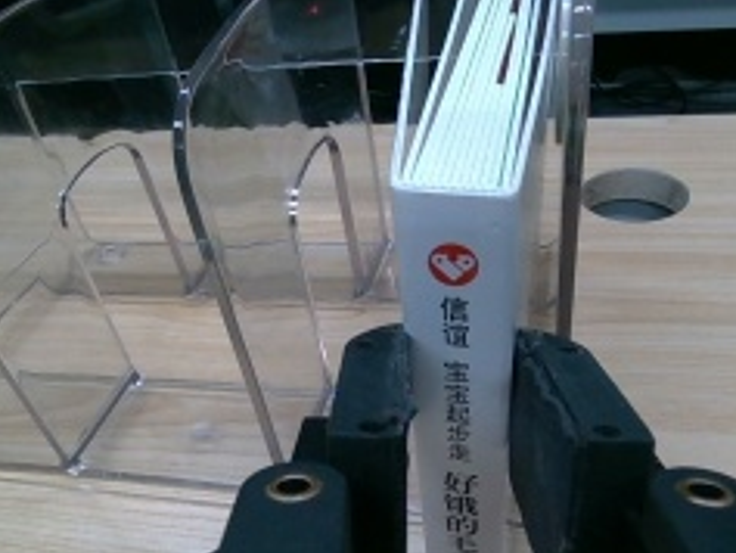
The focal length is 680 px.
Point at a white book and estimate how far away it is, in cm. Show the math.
Location: (467, 122)
Opposite edges: (403, 313), (521, 323)
Span in pixels = √((521 − 403)² + (323 − 313)²) = 118 px
Real span ≈ 1.6 cm
Distance = focal length × real span ÷ span in pixels = 680 × 1.6 ÷ 118 = 9.2 cm
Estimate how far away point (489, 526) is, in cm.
12.5
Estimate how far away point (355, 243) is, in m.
0.275
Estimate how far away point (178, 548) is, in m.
0.208
